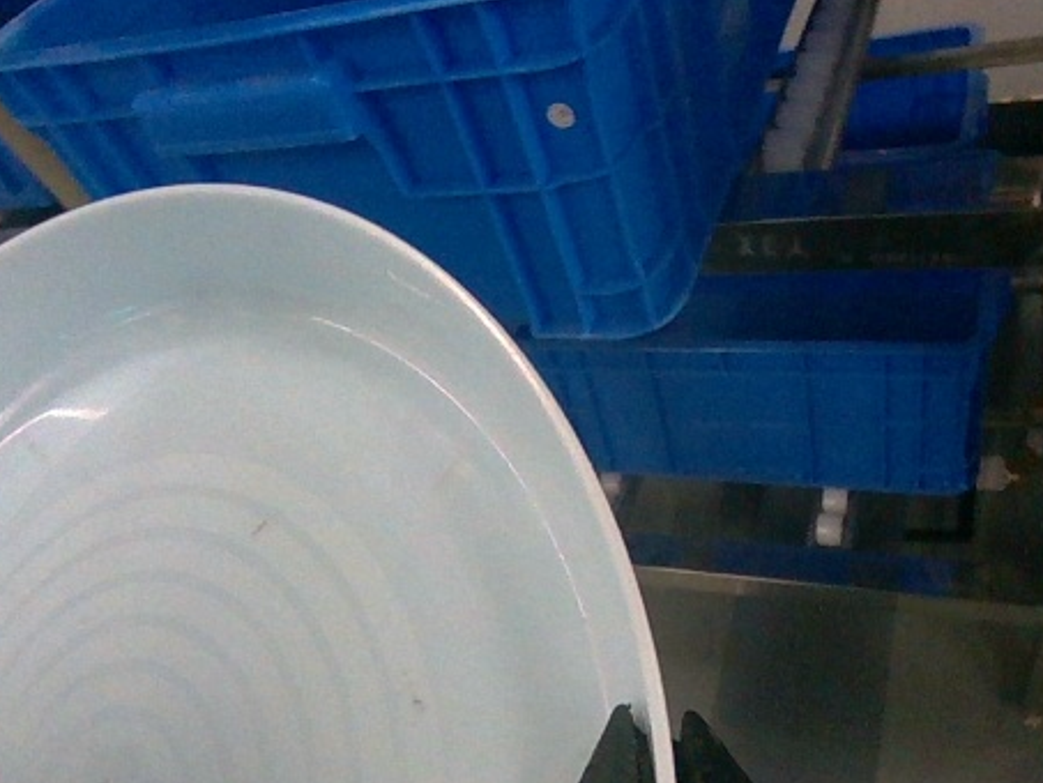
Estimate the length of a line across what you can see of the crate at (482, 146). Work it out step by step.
Physical size ≈ 35.7 cm
Edge pixels: (54, 146), (744, 146)
Size in pixels = 744 − 54 = 690 px
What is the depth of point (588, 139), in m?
0.36
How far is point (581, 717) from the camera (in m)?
0.10
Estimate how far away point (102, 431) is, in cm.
15.1
